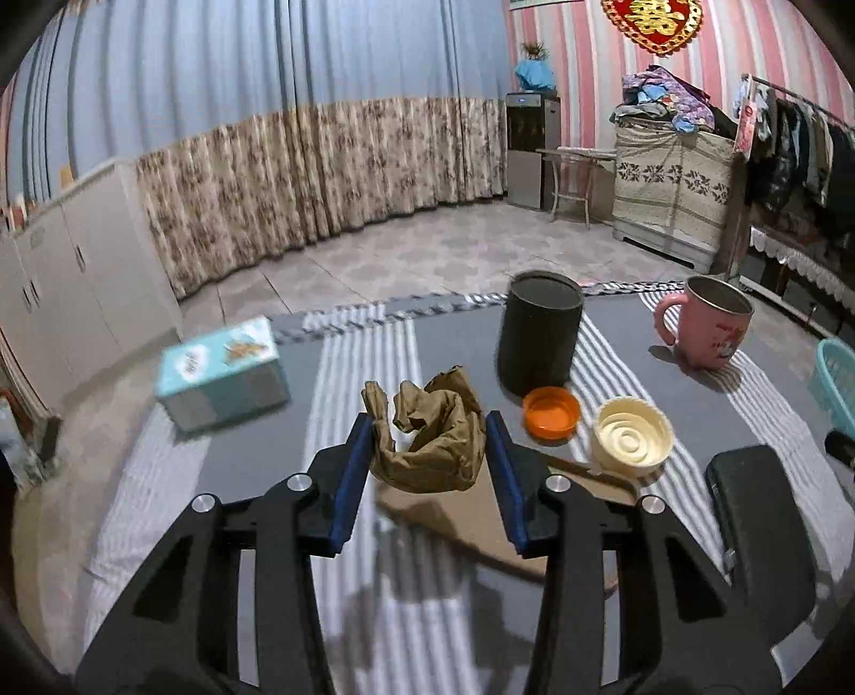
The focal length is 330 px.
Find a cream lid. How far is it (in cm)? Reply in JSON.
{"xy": [631, 440], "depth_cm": 18.2}
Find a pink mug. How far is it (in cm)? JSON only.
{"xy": [710, 331], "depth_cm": 20.6}
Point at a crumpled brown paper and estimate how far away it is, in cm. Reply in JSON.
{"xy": [433, 443], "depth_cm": 11.0}
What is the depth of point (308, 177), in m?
1.845
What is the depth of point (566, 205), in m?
2.352
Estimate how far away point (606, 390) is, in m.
0.230
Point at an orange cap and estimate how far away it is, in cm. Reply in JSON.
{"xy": [550, 414], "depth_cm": 21.2}
